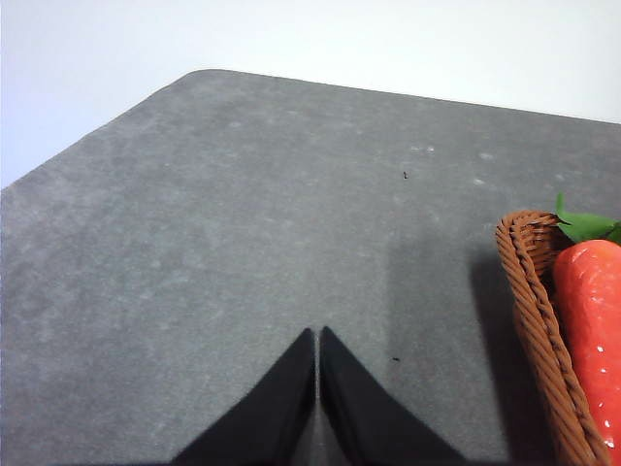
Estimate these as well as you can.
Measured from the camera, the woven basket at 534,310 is 22.2cm away.
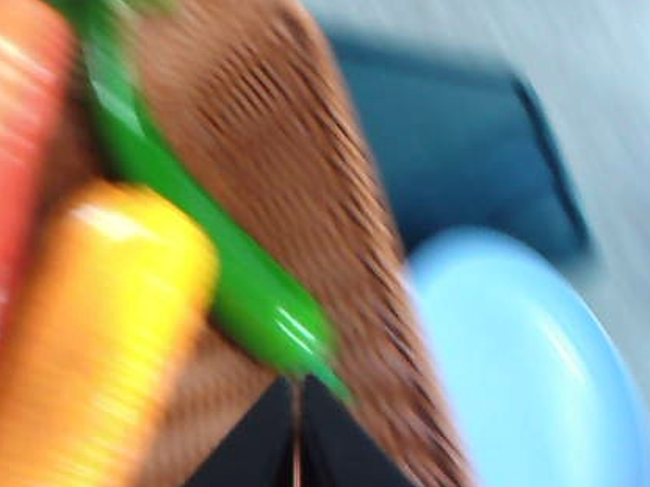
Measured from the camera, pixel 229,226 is 25.9cm away.
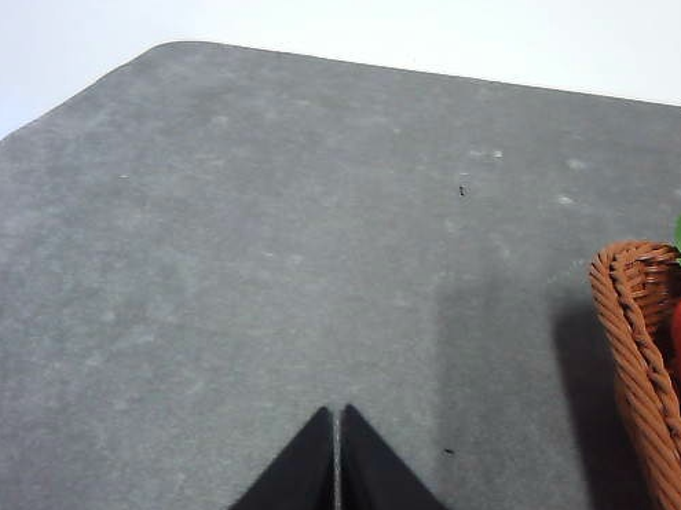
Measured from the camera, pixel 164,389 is 28.4cm away.
